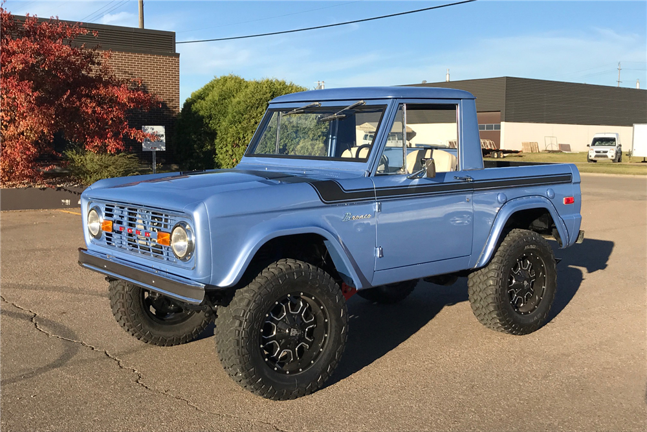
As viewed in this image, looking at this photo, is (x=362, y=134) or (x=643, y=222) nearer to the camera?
(x=362, y=134)

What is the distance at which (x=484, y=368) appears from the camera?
4.93 m

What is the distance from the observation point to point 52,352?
520 cm

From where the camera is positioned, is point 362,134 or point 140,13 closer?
point 362,134

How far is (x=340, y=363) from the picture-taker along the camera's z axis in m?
5.05

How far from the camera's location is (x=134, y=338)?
219 inches

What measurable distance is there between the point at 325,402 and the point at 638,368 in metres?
2.55

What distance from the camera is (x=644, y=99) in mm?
65438

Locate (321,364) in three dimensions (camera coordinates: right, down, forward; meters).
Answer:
(-0.01, 1.04, 4.41)

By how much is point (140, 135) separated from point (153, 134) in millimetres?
397

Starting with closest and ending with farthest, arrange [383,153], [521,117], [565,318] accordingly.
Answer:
[383,153]
[565,318]
[521,117]

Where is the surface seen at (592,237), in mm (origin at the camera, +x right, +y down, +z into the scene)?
(4898, 389, 11461)

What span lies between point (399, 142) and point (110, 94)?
12518 millimetres

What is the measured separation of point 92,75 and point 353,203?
58.2 ft

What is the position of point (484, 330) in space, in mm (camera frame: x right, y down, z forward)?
(1516, 1075, 5906)

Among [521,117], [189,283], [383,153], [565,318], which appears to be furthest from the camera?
[521,117]

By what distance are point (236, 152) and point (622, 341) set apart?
48.0 feet

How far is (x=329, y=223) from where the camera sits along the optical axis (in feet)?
14.4

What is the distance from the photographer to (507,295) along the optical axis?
18.5 ft

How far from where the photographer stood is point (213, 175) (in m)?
4.99

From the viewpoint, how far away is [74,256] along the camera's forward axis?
9195mm

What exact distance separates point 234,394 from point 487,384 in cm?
183

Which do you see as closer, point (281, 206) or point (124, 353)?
point (281, 206)
